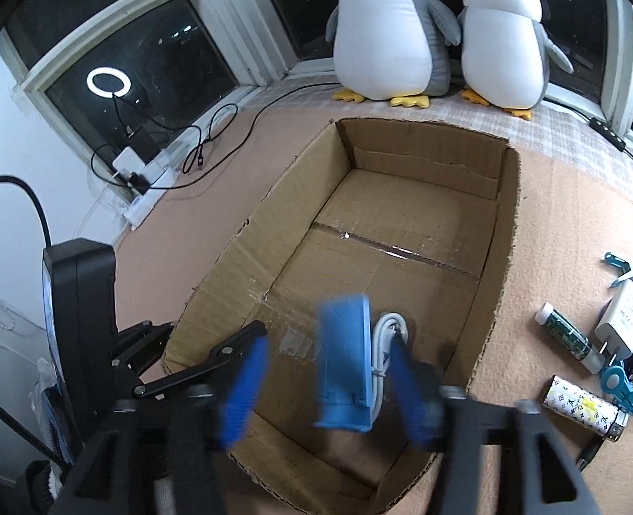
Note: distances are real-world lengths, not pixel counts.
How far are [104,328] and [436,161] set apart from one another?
0.835 ft

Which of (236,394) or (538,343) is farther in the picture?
(538,343)

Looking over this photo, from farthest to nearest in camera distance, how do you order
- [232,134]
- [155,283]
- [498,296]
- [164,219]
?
[232,134]
[164,219]
[155,283]
[498,296]

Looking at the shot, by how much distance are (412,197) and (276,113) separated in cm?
33.0

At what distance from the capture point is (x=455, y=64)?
0.902 feet

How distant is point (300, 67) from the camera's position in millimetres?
518

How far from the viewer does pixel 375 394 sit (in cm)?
14.1

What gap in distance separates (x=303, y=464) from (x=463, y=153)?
0.26 metres

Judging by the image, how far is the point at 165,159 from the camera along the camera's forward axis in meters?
0.43

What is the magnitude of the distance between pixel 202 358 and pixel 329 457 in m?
0.12

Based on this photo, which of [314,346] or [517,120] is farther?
[517,120]

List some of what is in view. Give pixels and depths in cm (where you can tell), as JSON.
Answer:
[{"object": "power strip", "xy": [150, 176], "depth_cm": 40.0}, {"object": "phone stand", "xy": [344, 359], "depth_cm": 15.5}, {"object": "coiled cable", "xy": [388, 338]}, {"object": "mat", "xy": [565, 237]}, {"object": "cardboard box", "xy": [412, 246], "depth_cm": 20.3}]

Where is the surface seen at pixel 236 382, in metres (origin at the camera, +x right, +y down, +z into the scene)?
(-0.028, 0.042, 0.083)

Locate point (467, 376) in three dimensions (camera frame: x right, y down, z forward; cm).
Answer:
(6.6, 5.1, 9.6)

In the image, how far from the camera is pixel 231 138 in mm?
437

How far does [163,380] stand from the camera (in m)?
0.12

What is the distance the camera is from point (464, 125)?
10.59 inches

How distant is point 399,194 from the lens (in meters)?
0.23
